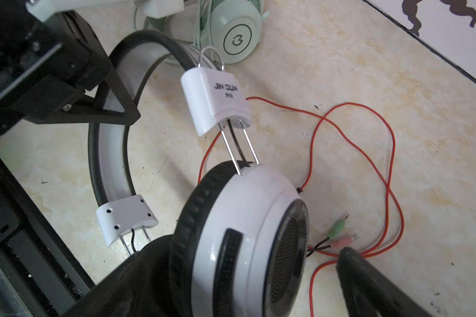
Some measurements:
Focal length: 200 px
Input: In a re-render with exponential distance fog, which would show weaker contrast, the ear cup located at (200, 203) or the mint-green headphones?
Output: The mint-green headphones
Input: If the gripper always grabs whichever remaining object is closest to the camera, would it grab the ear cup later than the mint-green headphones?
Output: No
